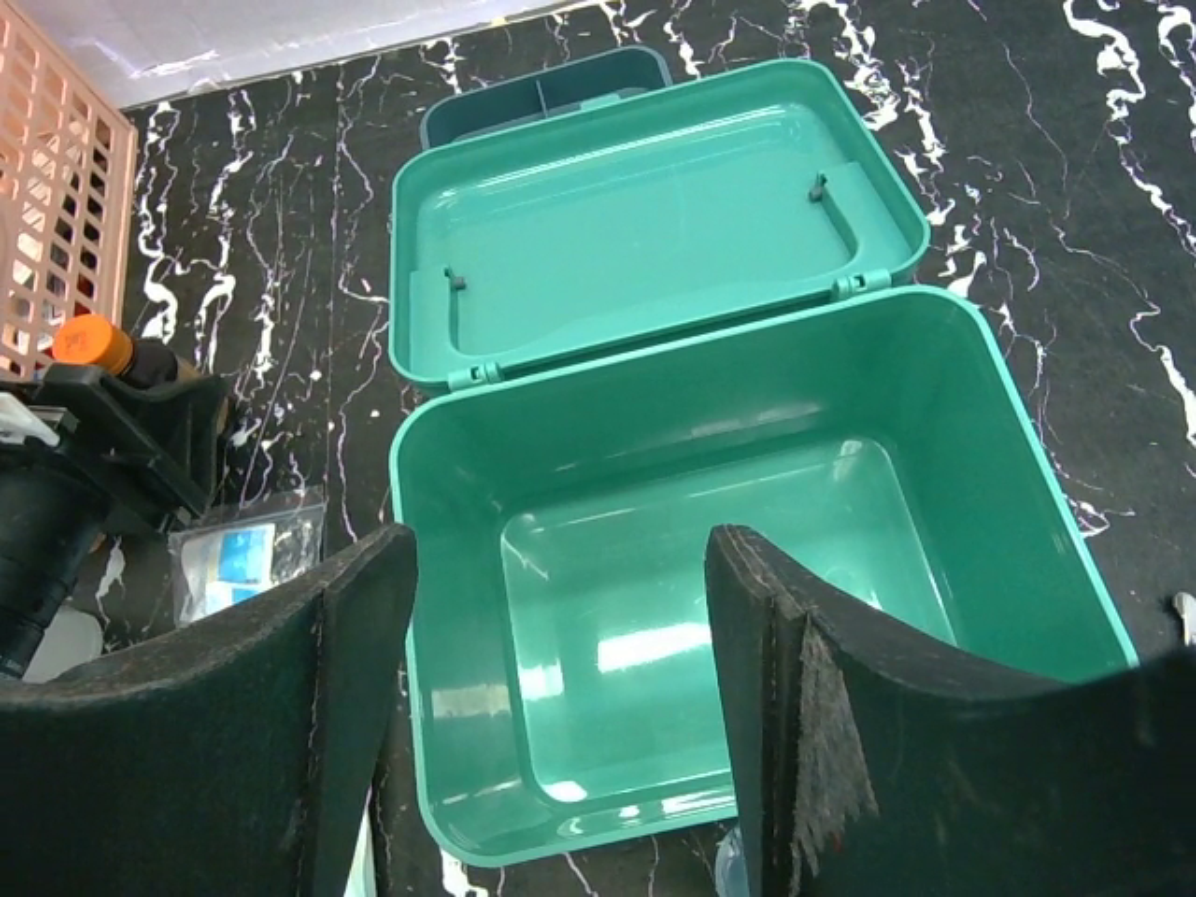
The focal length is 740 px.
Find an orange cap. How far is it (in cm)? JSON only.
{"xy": [85, 341], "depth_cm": 34.0}
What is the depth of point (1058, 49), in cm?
44.0
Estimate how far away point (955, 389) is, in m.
0.280
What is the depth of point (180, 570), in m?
0.400
